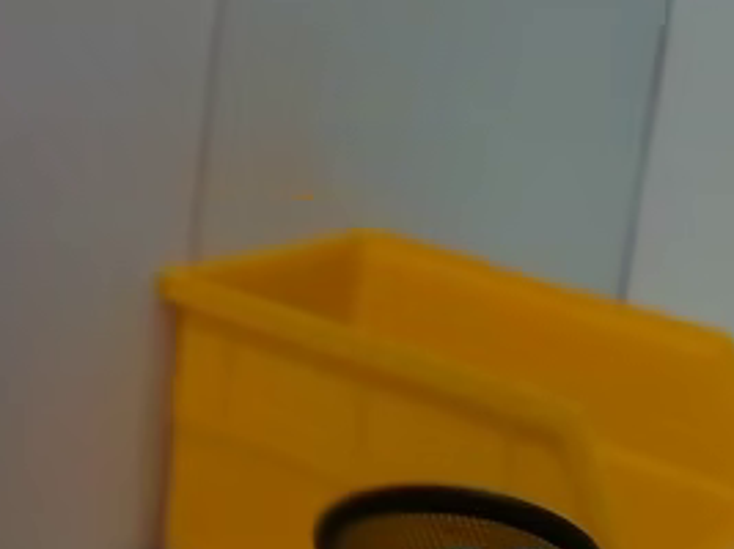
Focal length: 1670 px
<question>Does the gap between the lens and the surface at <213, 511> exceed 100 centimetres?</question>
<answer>no</answer>
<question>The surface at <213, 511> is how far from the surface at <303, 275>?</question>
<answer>10.8 centimetres</answer>
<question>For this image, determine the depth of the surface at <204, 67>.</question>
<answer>63.4 centimetres</answer>
